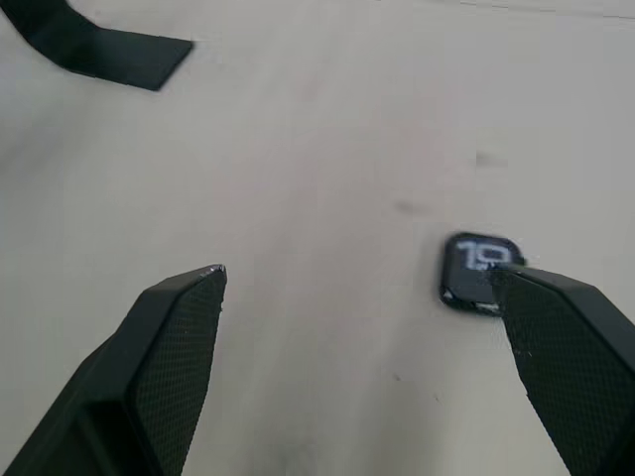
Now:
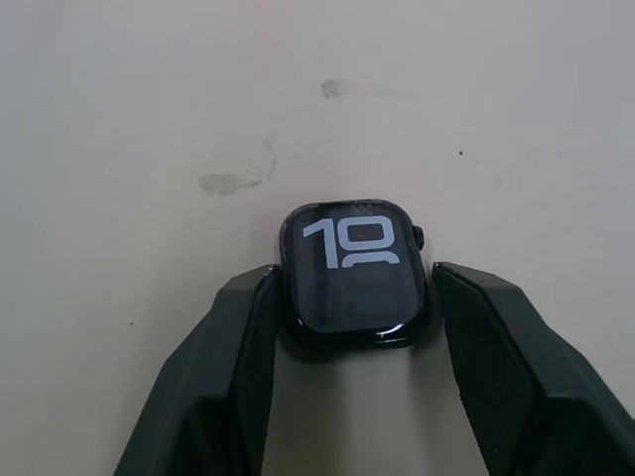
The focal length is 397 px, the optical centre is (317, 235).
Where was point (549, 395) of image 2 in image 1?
on the gripper
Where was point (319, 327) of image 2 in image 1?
[461, 303]
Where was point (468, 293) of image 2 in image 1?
on the gripper
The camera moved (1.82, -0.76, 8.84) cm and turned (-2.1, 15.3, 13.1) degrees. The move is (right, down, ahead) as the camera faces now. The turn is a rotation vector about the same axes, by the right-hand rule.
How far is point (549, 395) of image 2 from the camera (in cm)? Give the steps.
In image 1: it moves with the camera, so can't triangulate
Depth by eye ≈ 5.7 cm
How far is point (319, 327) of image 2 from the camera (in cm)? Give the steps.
In image 1: (461, 303)
Lens distortion: small
With the camera's turn undone = (461, 303) rotated by (2.1, -15.3, -13.1) degrees = (359, 264)
Disparity in y = 264 - 327 = -63 px
Pixels from centre = 264 - 235 = 29 px
Depth = (focal length × move down - pixels from centre × move ahead) / disparity = (397 × (-0.76) - 29 × 8.84) / (-63) = (-301.72 - 256.36) / (-63) = -558.08 / (-63) = 8.9 cm
